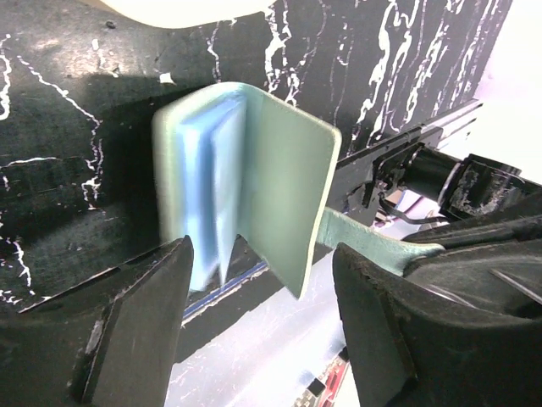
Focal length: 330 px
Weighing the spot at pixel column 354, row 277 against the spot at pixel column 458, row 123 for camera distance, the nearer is the spot at pixel column 354, row 277.
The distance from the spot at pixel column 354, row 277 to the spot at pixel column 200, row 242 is 9.8 centimeters.
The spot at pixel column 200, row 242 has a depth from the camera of 18.3 centimeters.
